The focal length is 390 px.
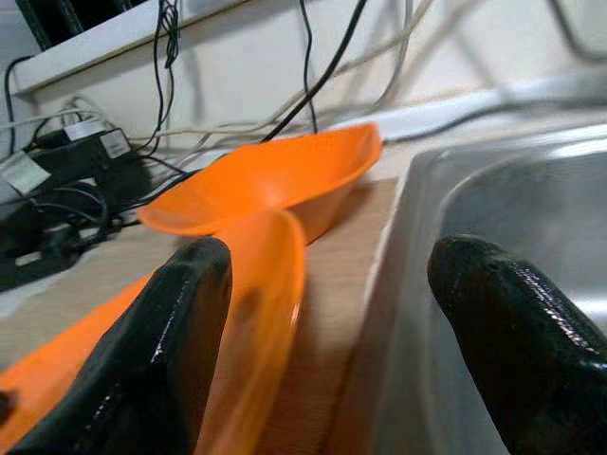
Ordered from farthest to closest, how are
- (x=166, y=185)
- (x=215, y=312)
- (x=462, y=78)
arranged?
(x=166, y=185) → (x=462, y=78) → (x=215, y=312)

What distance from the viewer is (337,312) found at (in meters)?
0.21

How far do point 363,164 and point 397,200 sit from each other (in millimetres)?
60

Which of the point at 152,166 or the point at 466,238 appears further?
the point at 152,166

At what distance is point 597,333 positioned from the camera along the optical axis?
0.204 feet

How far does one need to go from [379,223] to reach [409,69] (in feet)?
0.77

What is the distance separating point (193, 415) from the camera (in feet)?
0.23

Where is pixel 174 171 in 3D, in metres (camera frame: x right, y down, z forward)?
(-0.199, -0.079, 0.587)

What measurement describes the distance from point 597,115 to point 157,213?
410mm

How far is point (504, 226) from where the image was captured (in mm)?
336

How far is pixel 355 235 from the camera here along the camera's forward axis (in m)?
0.29

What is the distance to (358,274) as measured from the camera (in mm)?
242

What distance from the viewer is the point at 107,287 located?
1.096 ft

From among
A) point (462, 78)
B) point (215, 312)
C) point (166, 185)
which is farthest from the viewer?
point (166, 185)

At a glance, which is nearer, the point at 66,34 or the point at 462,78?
the point at 462,78

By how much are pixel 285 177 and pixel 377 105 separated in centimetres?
17.7

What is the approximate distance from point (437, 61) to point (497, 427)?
0.43m

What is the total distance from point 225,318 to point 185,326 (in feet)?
0.10

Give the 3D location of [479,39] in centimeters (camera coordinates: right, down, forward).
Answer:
(18.8, -19.4, 40.0)

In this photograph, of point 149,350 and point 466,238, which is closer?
point 149,350

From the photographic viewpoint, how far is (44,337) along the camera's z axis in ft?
0.94

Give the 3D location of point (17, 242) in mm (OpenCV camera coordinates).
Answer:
(-303, 21, 402)

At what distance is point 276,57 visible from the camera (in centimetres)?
47.2
